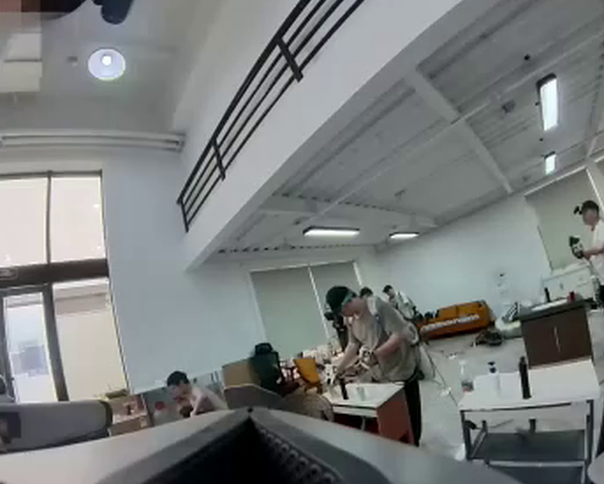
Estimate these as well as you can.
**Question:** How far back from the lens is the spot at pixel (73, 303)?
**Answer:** 2.99 m

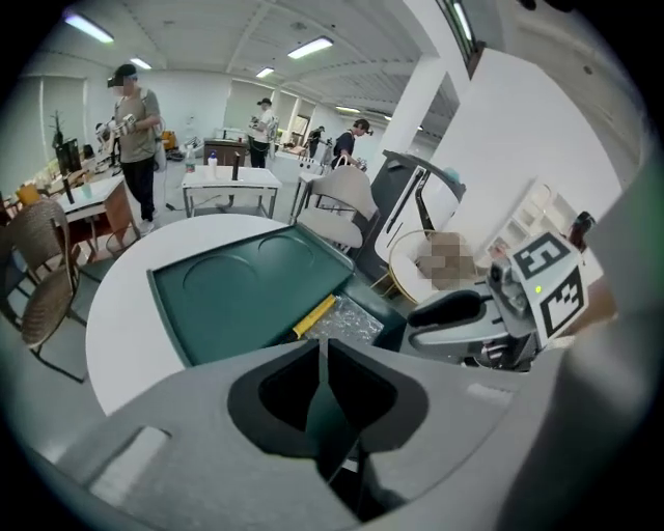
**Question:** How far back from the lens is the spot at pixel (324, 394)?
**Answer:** 0.16 m

